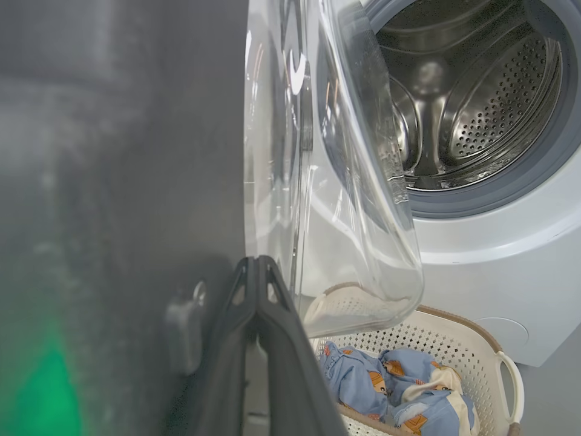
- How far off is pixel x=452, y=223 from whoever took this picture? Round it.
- ~48 centimeters.
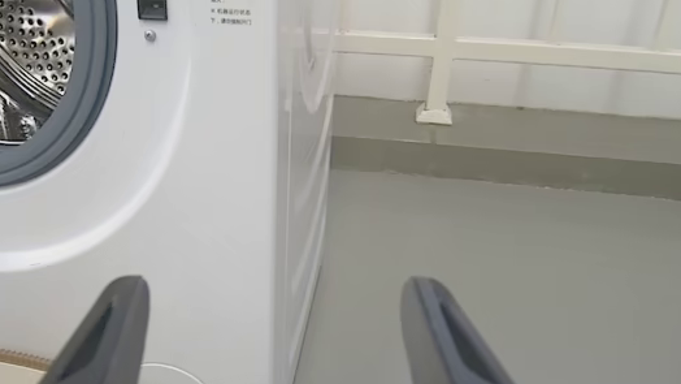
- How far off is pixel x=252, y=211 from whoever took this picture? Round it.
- ~49 centimeters.
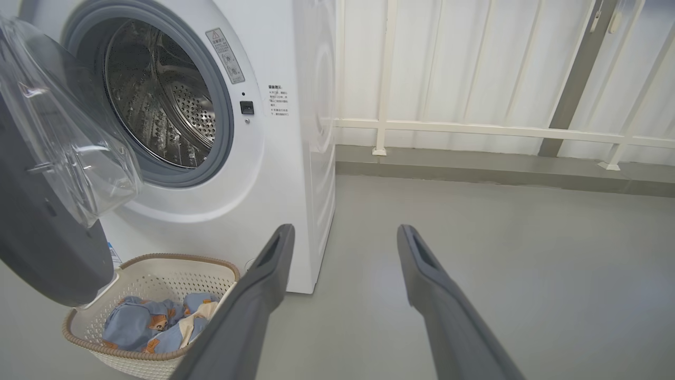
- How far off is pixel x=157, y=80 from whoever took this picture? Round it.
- ~70 centimeters.
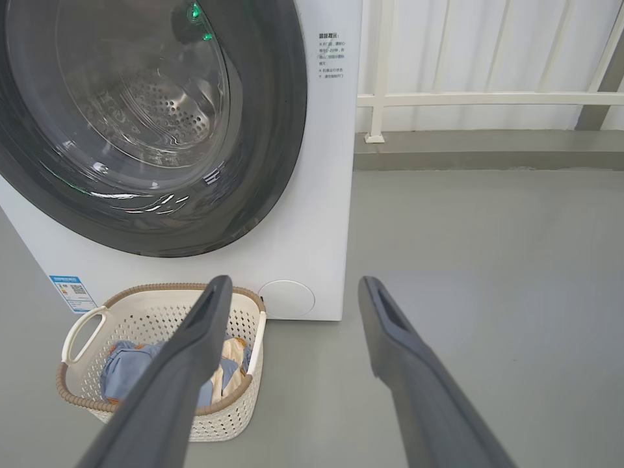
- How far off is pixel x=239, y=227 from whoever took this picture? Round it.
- ~43 centimeters.
